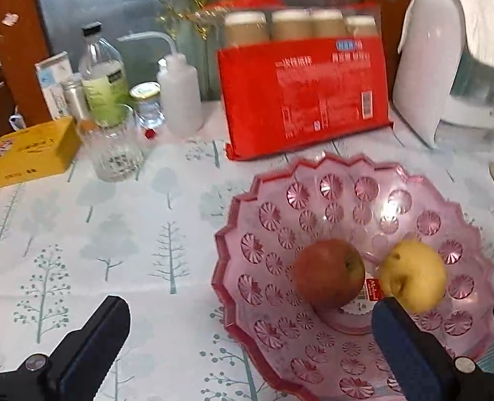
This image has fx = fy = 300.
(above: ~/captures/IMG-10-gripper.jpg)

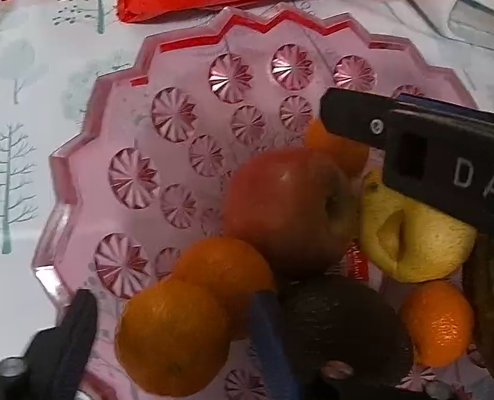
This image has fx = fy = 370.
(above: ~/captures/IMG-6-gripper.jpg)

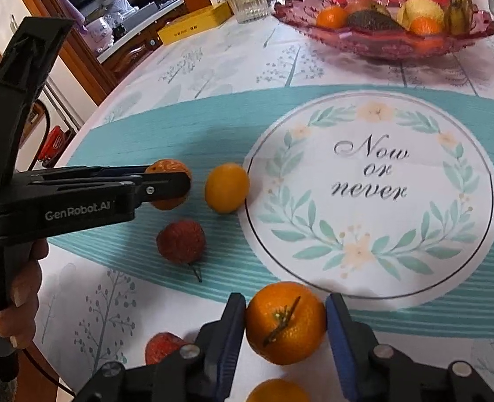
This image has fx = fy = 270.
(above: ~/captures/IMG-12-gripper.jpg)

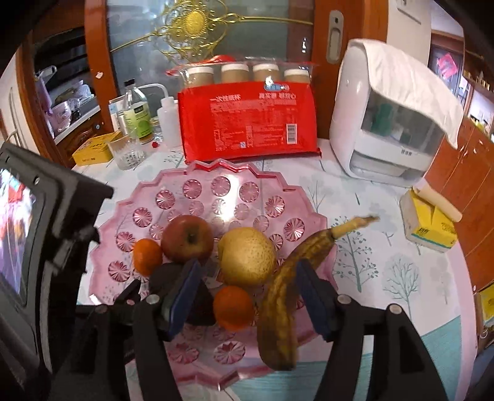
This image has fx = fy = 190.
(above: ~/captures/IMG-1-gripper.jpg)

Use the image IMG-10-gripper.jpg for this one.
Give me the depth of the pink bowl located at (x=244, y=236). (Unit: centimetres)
27.5 centimeters.
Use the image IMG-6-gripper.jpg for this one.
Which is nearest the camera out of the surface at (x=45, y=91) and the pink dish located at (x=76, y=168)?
The pink dish located at (x=76, y=168).
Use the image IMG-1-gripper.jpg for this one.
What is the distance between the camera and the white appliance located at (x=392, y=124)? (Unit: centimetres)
24.5 centimeters.
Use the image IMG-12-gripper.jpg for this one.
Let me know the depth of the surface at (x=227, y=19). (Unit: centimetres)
58.9 centimeters.
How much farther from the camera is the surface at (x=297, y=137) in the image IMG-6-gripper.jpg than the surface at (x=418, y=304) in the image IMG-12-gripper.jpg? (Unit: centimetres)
11.1 centimeters.
